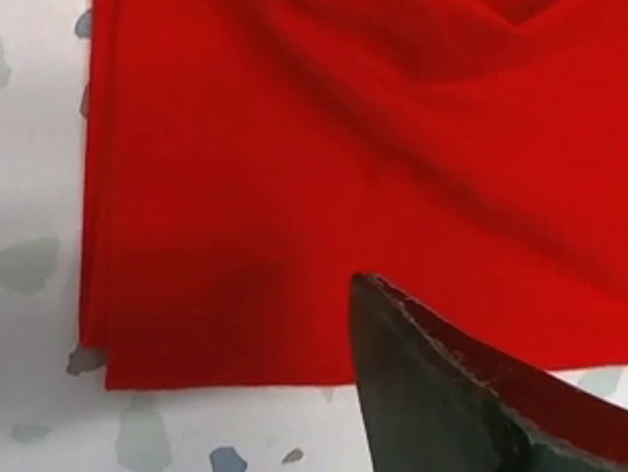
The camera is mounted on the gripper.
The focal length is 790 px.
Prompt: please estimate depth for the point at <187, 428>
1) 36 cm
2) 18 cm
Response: 2

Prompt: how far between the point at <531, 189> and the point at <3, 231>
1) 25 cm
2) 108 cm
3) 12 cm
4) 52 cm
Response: 3

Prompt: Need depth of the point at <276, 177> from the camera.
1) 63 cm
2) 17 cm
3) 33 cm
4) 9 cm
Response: 2

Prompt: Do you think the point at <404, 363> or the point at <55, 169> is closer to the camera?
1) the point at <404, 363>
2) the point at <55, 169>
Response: 1

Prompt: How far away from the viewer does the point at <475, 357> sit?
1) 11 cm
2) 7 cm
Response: 1

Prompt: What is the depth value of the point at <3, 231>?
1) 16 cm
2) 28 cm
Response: 1

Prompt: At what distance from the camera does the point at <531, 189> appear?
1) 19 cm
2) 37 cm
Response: 1

